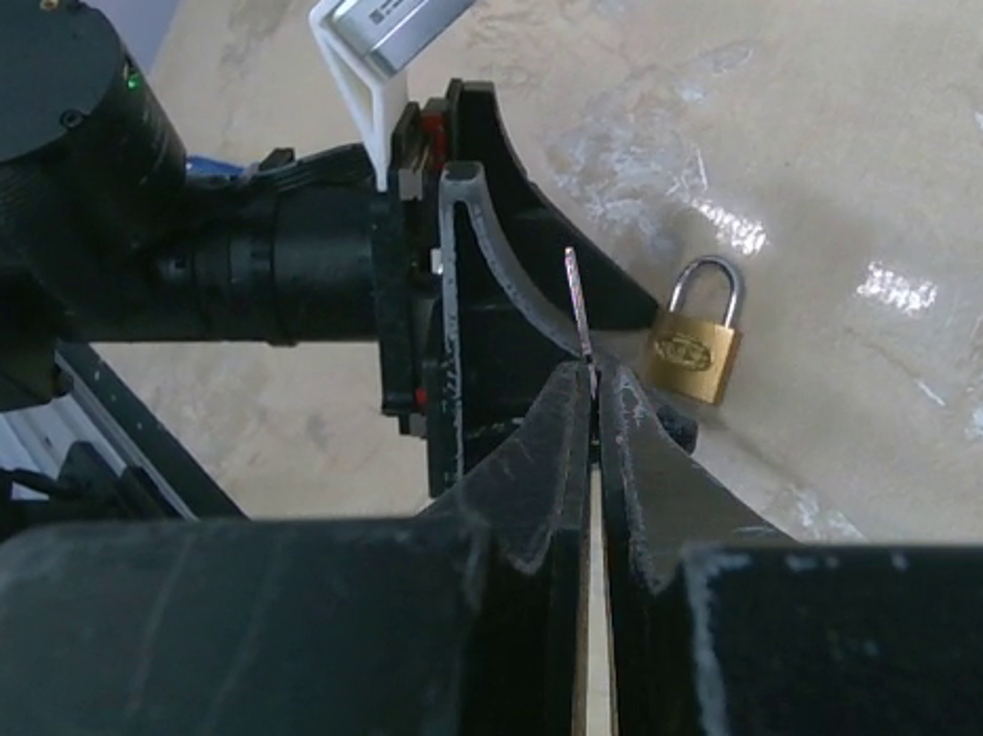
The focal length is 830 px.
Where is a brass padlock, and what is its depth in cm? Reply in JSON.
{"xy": [688, 359], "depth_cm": 33.3}
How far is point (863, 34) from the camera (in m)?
0.333
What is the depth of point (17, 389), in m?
0.252
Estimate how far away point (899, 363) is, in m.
0.295
